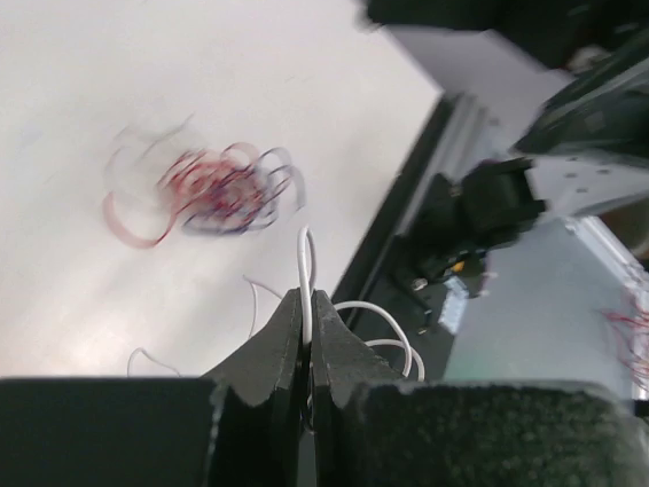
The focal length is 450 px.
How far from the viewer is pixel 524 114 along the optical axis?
0.760 m

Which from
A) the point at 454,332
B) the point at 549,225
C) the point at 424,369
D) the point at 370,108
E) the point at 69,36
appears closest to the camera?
the point at 69,36

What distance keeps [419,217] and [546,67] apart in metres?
0.382

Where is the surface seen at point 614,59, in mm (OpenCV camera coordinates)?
(82, -52, 129)

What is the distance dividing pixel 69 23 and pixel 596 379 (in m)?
0.825

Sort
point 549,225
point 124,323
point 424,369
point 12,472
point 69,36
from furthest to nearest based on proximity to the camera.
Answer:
point 549,225
point 424,369
point 69,36
point 124,323
point 12,472

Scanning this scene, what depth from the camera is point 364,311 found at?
491 millimetres

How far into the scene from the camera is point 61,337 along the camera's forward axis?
328mm

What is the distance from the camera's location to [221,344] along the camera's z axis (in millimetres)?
395

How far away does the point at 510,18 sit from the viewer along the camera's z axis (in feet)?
0.672

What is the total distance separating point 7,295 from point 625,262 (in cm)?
97.4

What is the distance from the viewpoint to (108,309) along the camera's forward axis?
0.352 metres

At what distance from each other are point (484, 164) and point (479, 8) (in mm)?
325

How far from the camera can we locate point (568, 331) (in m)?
0.690

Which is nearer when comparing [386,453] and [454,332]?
[386,453]

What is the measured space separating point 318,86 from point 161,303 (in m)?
0.338

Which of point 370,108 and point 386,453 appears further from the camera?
point 370,108

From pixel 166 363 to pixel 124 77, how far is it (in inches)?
10.67

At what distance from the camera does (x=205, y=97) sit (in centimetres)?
46.6

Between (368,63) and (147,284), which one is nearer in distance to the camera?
(147,284)

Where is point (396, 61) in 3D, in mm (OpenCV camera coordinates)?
(107, -272, 675)

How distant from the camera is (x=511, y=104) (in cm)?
75.7

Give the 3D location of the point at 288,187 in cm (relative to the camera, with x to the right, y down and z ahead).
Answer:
(-4.0, -6.1, 49.0)
